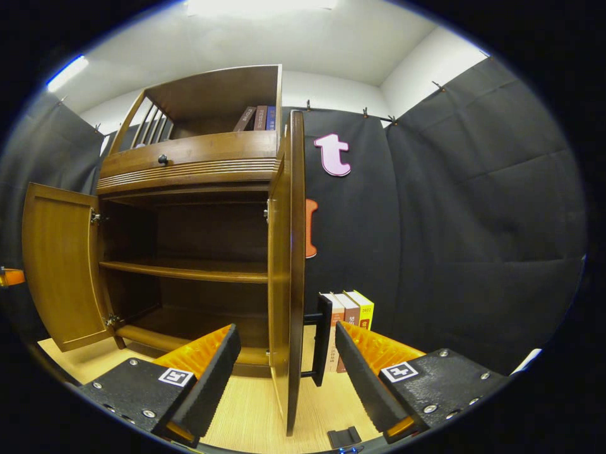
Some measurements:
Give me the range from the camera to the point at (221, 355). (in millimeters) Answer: 92mm
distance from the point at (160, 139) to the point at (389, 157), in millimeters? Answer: 1353mm
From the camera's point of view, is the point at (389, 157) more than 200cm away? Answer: no
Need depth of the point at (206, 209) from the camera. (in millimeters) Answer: 837mm
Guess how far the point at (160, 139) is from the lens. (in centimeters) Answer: 78.2cm
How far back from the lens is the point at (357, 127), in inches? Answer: 46.6in
